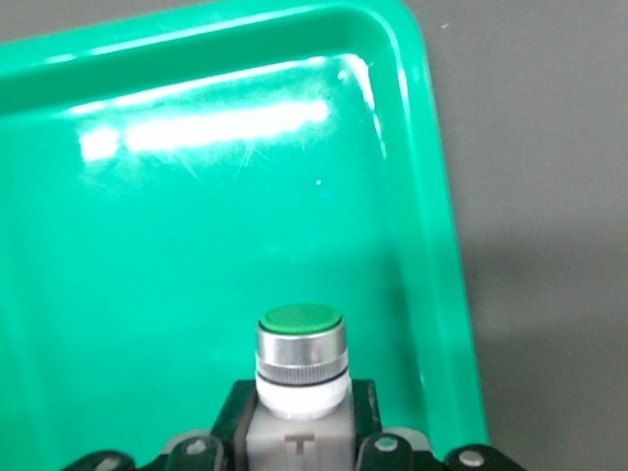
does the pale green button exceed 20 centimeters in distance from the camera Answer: no
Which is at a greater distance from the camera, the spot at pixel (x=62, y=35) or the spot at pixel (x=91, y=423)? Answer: the spot at pixel (x=91, y=423)
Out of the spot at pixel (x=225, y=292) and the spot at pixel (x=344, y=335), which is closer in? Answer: the spot at pixel (x=344, y=335)
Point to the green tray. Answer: (x=115, y=251)
